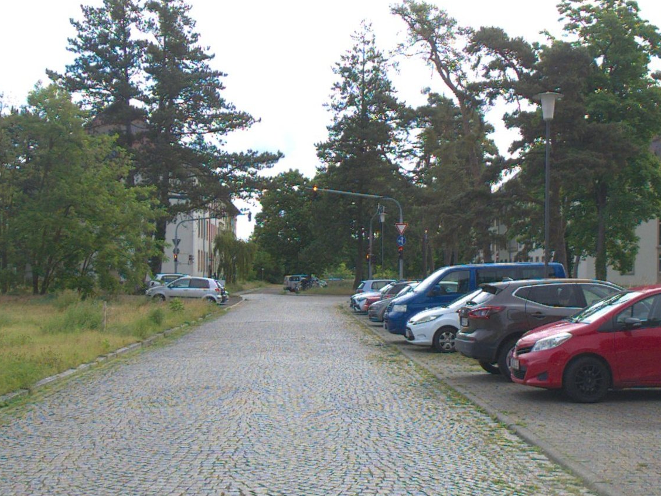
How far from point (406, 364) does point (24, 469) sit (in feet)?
38.3

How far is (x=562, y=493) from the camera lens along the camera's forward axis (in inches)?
288

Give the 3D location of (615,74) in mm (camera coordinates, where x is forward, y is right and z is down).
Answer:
(58244, 17397, -10115)

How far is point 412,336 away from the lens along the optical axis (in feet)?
72.3

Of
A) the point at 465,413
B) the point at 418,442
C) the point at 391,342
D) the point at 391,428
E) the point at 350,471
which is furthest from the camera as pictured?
the point at 391,342

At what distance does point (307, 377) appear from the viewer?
1470 centimetres

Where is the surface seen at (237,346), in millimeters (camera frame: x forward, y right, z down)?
(21399, -2114, 2132)

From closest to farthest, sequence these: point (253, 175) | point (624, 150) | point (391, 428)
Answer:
point (391, 428), point (624, 150), point (253, 175)

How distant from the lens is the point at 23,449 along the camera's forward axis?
852cm

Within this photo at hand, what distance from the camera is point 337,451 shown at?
8.40 metres

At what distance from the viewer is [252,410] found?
36.2ft

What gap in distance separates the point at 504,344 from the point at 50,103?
34.6 meters

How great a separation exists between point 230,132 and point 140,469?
207 ft

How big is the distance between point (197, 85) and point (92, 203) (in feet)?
78.3

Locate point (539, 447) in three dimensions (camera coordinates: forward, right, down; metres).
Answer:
(9.20, 2.04, 1.85)

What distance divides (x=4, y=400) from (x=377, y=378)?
574cm

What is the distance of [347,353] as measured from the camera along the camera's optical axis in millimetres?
20251

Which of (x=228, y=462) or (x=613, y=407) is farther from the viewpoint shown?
(x=613, y=407)

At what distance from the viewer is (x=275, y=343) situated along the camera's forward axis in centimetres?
2236

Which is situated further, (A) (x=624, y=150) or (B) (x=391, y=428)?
(A) (x=624, y=150)

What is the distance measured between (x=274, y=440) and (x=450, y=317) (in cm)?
1289

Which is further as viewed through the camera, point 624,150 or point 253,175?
point 253,175

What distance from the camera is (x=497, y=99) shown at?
47.5 m
